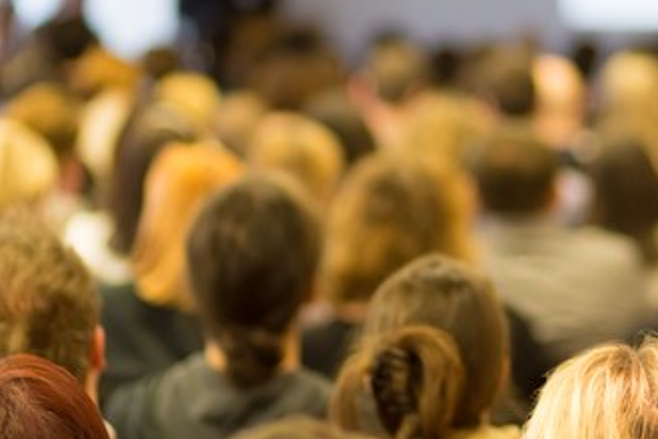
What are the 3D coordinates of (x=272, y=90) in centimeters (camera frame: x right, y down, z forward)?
(-26, -58, 1005)

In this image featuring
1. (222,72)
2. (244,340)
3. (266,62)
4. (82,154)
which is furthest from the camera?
(222,72)

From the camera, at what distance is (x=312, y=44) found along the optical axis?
41.6 ft

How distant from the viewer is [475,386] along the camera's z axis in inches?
142

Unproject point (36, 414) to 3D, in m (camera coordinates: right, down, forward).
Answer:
(-0.33, 0.22, 2.55)

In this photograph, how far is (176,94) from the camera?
924cm

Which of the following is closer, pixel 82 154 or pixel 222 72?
pixel 82 154

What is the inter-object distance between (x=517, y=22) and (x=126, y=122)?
32.4ft

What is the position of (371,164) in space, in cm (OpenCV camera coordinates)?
(11, -14, 551)

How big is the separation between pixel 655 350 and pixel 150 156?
3520mm

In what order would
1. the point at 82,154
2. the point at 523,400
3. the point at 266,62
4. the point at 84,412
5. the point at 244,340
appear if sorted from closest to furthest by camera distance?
the point at 84,412 → the point at 244,340 → the point at 523,400 → the point at 82,154 → the point at 266,62

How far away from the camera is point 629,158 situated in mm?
6787

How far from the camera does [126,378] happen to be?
5.14 metres

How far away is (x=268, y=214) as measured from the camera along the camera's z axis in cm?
438

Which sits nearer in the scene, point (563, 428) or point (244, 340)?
point (563, 428)

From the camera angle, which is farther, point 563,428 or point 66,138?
point 66,138

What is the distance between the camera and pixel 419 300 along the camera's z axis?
368 cm

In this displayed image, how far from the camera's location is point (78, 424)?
258 cm

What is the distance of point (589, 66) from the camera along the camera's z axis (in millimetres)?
13085

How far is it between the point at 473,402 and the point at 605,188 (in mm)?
3292

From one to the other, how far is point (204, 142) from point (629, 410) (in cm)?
408

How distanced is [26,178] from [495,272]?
133cm

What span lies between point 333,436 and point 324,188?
16.2ft
